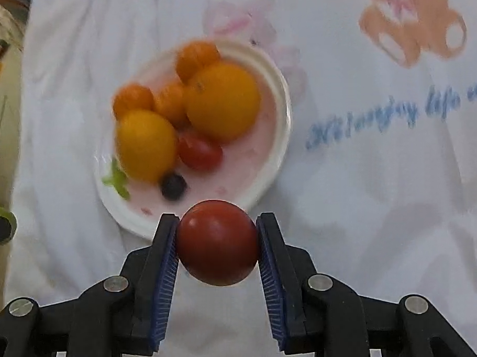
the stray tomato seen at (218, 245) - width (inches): 1
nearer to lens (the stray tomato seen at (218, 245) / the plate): stray tomato
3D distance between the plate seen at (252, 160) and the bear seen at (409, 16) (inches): 8
